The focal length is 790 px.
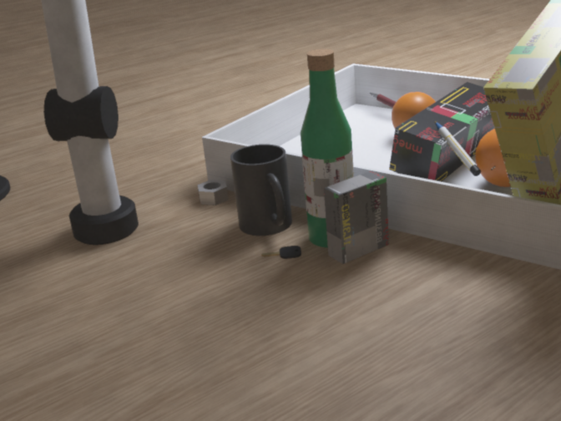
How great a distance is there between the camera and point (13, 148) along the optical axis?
4.516 feet

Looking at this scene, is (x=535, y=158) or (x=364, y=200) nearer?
(x=535, y=158)

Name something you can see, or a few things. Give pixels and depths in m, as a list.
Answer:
- mug (261, 189): 0.967 m
- key (286, 252): 0.943 m

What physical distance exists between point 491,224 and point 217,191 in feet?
1.256

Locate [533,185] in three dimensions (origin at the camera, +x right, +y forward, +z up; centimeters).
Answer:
(27.6, 85.2, 2.8)

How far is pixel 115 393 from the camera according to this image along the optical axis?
0.737 metres

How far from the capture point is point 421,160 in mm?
1067

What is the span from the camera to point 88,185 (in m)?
0.993

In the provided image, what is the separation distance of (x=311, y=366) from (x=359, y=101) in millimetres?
766

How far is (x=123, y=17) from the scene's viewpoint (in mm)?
2342

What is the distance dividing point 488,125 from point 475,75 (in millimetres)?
394

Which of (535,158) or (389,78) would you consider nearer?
(535,158)

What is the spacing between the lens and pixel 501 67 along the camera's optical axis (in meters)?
0.820

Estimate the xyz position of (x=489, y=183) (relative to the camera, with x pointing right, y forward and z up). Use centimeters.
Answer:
(28.6, 106.8, 3.7)

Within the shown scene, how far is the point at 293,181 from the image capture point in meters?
1.049

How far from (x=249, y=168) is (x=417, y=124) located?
0.890 ft

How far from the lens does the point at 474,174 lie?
100.1 cm
